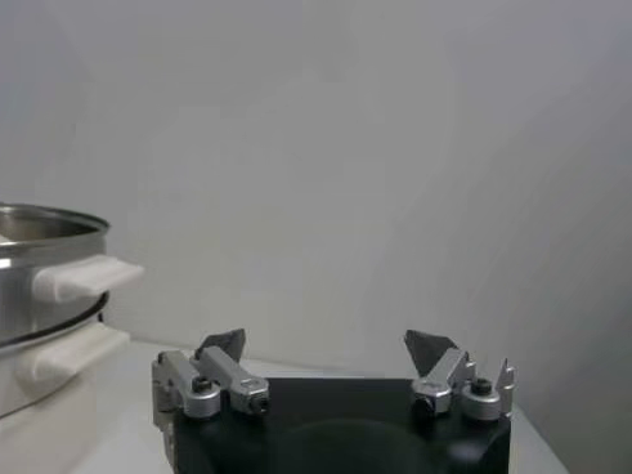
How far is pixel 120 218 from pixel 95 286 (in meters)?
0.39

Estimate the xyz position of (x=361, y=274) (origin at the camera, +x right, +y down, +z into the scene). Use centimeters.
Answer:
(6.5, 5.5, 61.6)

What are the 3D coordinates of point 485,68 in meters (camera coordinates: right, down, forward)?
(0.223, -0.220, 0.556)

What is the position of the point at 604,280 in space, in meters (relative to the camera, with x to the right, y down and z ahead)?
(0.388, 0.058, 0.571)

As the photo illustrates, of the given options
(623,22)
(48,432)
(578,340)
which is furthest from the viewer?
(578,340)

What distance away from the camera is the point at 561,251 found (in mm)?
573

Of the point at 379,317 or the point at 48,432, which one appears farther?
the point at 379,317

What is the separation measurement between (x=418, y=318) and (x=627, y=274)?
279 millimetres

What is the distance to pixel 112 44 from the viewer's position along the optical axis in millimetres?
630

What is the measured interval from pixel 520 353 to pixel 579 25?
1.437ft

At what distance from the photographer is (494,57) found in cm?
55.2

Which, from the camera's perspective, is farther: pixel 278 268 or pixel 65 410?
pixel 278 268

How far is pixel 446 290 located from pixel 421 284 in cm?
3.5

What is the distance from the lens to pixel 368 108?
0.59 meters

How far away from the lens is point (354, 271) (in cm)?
61.7

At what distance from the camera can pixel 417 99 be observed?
57.4 centimetres

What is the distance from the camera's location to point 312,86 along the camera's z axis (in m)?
0.60

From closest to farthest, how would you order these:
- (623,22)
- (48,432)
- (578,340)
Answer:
(48,432)
(623,22)
(578,340)

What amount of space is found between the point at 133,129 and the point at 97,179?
10.0 centimetres

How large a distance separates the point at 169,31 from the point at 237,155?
209mm

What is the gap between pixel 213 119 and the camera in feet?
2.06

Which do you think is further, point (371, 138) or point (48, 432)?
point (371, 138)

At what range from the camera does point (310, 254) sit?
2.055ft
